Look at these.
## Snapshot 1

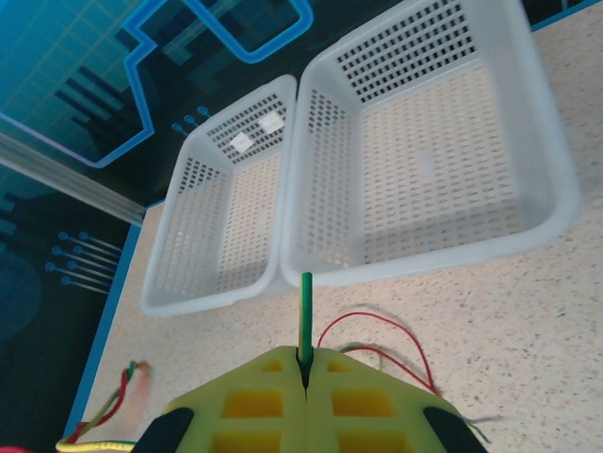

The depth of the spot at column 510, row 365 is 12.5 in.
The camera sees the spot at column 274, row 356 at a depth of 3.3 in.
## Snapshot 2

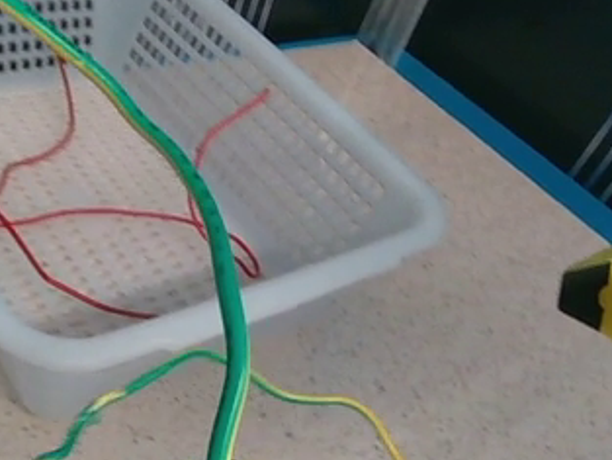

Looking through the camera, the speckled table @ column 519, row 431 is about 18.8 in away.
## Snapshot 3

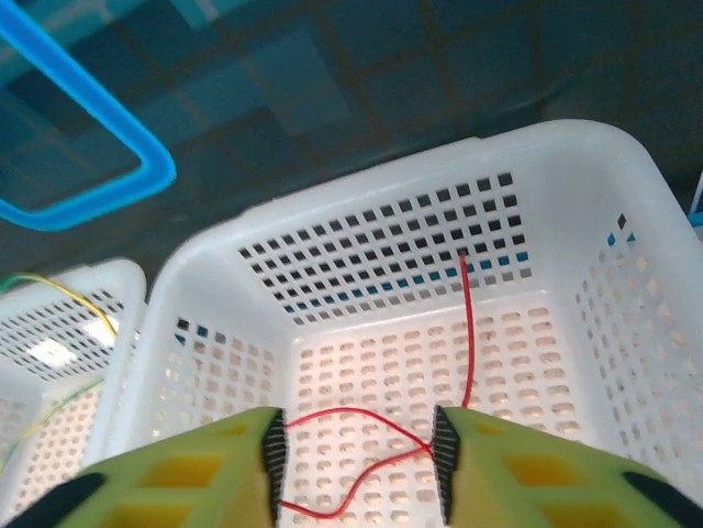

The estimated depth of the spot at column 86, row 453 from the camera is 8.6 in.
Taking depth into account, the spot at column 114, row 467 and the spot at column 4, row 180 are 9.6 in apart.
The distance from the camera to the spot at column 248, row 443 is 2.9 in.
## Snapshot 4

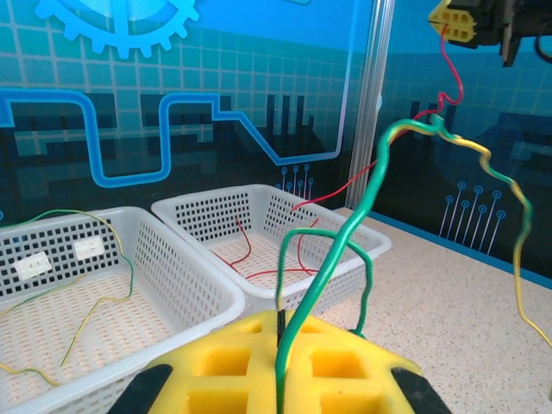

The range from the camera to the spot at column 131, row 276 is 21.1 in.
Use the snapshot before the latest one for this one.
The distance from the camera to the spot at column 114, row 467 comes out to 2.6 in.
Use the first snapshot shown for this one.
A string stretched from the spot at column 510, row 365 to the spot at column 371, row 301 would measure 6.0 in.
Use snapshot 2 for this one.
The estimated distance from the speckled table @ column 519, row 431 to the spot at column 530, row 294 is 5.4 in.
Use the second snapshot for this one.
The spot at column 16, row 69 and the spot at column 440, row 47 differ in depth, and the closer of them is the spot at column 16, row 69.
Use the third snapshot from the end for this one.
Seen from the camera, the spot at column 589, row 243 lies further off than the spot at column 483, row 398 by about 7.1 in.
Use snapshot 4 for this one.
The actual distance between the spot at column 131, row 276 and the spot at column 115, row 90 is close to 11.5 in.
